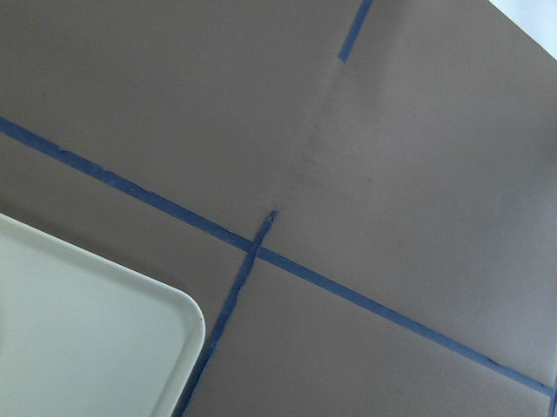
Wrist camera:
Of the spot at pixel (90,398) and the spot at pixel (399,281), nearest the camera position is the spot at pixel (90,398).
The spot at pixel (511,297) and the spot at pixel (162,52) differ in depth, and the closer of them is the spot at pixel (162,52).
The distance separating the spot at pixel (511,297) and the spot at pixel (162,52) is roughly 44 centimetres.
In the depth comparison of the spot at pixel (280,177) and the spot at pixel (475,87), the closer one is the spot at pixel (280,177).
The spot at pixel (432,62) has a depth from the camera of 44 centimetres.
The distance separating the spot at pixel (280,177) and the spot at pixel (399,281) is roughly 16 centimetres.
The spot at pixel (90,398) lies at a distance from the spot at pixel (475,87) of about 49 centimetres.
